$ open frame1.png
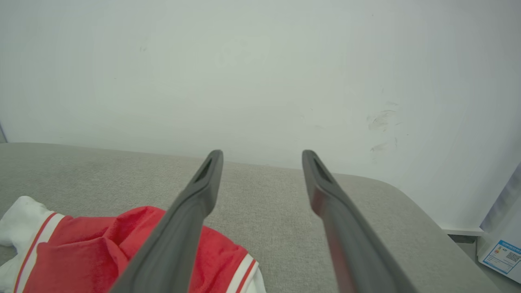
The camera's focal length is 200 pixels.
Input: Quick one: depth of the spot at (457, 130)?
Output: About 61.4 centimeters.
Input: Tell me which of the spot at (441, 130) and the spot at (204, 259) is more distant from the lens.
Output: The spot at (441, 130).
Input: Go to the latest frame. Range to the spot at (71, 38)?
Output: About 57.0 centimeters.
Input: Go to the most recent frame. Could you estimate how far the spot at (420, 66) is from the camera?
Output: About 55.5 centimeters.
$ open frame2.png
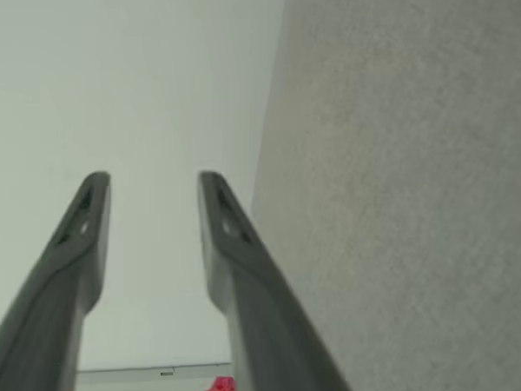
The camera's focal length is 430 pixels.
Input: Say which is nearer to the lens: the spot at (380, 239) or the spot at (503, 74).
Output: The spot at (503, 74).
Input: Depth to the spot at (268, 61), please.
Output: About 63.8 centimeters.
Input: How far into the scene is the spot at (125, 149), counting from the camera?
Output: About 67.7 centimeters.
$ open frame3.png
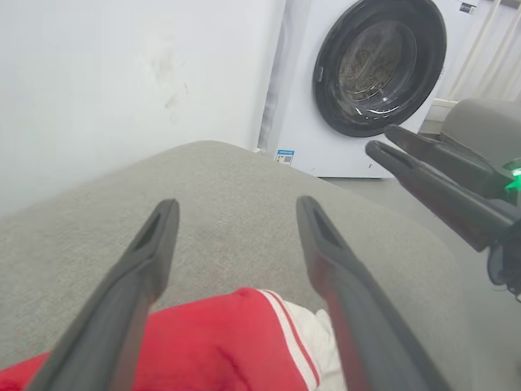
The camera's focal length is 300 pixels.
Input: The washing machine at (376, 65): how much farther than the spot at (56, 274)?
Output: About 89.1 centimeters.
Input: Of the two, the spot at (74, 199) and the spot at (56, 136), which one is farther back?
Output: The spot at (56, 136).
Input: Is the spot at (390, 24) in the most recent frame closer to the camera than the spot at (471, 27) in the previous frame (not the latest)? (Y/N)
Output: N.
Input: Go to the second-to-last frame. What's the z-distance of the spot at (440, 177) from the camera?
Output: About 19.8 centimeters.
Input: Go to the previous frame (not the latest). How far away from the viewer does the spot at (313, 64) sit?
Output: About 30.3 centimeters.
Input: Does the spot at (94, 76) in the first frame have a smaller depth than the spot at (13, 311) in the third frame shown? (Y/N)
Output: N.
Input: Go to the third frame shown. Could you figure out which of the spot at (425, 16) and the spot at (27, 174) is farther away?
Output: The spot at (425, 16).
